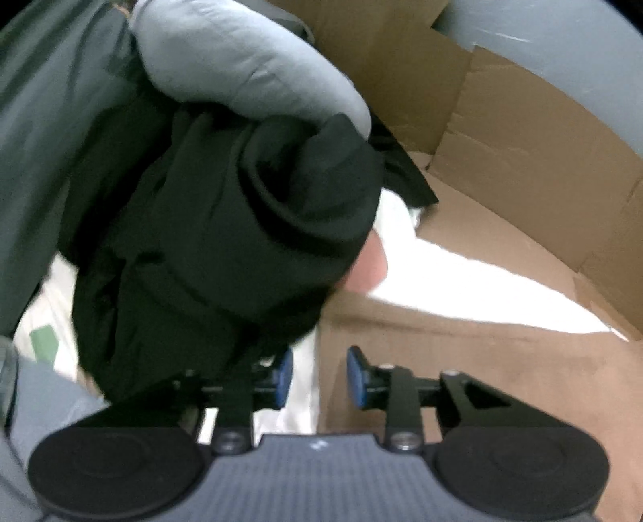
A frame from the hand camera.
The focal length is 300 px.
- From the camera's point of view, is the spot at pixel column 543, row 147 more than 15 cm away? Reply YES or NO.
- YES
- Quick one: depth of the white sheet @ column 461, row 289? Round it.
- approx. 27 cm
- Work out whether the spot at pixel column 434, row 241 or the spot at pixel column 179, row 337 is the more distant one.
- the spot at pixel column 434, row 241
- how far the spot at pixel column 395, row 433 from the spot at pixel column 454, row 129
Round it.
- approx. 46 cm
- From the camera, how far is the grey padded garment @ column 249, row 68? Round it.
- approx. 18 cm
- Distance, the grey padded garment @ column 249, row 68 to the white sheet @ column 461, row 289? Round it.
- approx. 27 cm
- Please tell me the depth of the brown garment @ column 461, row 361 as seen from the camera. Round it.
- approx. 22 cm
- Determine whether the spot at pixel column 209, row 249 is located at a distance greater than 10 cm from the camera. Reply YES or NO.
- YES
